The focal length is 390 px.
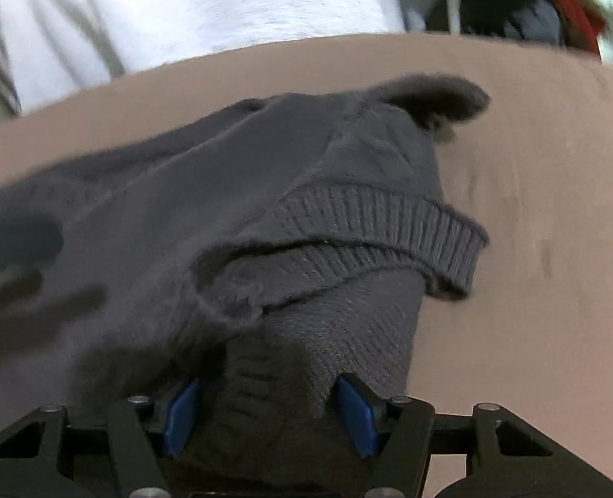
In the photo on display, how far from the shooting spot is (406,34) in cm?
48.8

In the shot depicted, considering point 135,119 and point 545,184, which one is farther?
point 135,119

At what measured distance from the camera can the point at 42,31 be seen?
2.136 feet

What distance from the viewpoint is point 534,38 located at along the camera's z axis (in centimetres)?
62.8

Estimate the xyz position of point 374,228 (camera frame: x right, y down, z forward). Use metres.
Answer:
(0.031, -0.010, 0.179)

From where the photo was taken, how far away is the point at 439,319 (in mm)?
225

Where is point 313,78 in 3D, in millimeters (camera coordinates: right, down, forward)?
(13, -201, 435)

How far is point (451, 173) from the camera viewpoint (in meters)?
0.30

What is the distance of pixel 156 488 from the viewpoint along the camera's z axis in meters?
0.05

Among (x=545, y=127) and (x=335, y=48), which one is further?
(x=335, y=48)

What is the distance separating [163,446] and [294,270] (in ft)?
0.31

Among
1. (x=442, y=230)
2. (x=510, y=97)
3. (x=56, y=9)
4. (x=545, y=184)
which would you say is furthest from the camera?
(x=56, y=9)

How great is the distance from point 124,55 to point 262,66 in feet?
1.13

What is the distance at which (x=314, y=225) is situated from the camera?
17.4cm

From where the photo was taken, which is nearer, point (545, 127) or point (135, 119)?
point (545, 127)

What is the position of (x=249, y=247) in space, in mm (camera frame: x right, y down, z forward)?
(-24, -1, 168)

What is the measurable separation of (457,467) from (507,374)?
6.8cm

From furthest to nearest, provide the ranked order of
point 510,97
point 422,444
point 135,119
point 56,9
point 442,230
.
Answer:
point 56,9, point 135,119, point 510,97, point 442,230, point 422,444

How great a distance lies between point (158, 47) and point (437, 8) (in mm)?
615

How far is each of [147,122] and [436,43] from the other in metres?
0.39

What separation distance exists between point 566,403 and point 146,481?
224 millimetres

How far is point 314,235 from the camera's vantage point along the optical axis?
172mm

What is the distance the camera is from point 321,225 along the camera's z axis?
17.5 cm
